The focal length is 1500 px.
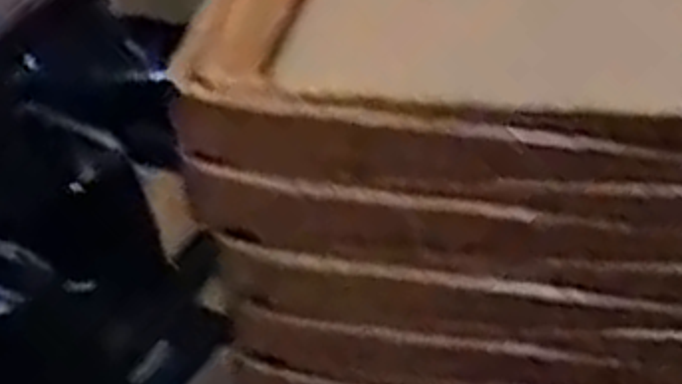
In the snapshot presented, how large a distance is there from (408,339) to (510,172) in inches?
4.27

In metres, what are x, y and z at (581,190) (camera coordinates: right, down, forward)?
(0.085, -0.001, 0.529)

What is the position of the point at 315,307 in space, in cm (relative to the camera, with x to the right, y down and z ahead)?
(-1.0, 4.6, 60.9)

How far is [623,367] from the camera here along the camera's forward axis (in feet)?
1.95

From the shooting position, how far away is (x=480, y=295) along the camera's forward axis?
58.4 centimetres

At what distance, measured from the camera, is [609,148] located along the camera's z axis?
51.1 cm

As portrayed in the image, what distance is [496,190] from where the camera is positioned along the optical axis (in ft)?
1.77

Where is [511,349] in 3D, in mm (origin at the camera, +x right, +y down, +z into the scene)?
(69, 63, 601)

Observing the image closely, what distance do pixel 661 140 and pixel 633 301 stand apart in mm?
88

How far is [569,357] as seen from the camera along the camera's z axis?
59.6 cm

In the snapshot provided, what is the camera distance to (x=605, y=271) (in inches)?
22.02

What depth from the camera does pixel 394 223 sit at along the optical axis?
566 millimetres

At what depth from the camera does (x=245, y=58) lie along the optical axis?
0.57 metres

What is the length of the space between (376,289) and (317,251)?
0.03m

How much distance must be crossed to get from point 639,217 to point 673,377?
0.297 feet

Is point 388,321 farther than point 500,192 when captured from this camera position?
Yes

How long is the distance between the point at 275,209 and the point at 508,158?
0.10m

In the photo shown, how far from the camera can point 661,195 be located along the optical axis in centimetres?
52.2

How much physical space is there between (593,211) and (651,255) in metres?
0.03

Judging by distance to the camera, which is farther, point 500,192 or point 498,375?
point 498,375
